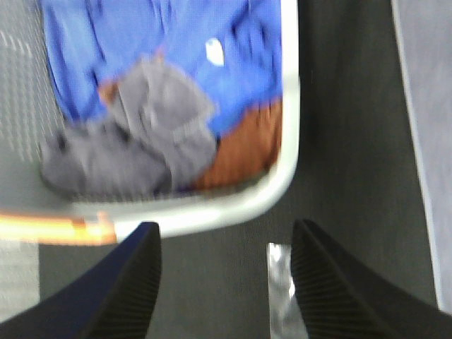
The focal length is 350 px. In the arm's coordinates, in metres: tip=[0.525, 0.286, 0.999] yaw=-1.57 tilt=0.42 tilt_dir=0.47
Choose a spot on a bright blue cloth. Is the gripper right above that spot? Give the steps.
Bright blue cloth: at (177, 42)
Spot straight below the gripper: (248, 212)
Offset right in the picture ≈ -0.084 m
Offset up in the picture ≈ 0.140 m
Picture right, in the arm's axes = (cos(yaw), sin(yaw)) = (cos(-1.57), sin(-1.57)) = (0.001, -1.000)
Picture up, in the arm's axes = (-sin(yaw), cos(yaw)) = (1.000, 0.001)
Move = offset right × picture right + offset up × picture up = -0.084 × (0.001, -1.000) + 0.140 × (1.000, 0.001) = (0.140, 0.084) m
Target = tip + move = (0.525, 0.286) + (0.140, 0.084) = (0.665, 0.370) m
Length of the move = √(0.140² + 0.084²) = 0.163 m
Lined up (within 0.02 m)? 0.163 ≥ 0.02, so no
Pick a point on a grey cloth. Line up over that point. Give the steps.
Grey cloth: at (156, 120)
Spot straight below the gripper: (248, 212)
Offset right in the picture ≈ -0.103 m
Offset up in the picture ≈ 0.066 m
Picture right, in the arm's axes = (cos(yaw), sin(yaw)) = (cos(-1.57), sin(-1.57)) = (0.001, -1.000)
Picture up, in the arm's axes = (-sin(yaw), cos(yaw)) = (1.000, 0.001)
Move = offset right × picture right + offset up × picture up = -0.103 × (0.001, -1.000) + 0.066 × (1.000, 0.001) = (0.066, 0.103) m
Target = tip + move = (0.525, 0.286) + (0.066, 0.103) = (0.591, 0.389) m
Length of the move = √(0.066² + 0.103²) = 0.122 m
Lined up before the move (within 0.02 m)? 0.122 ≥ 0.02, so no
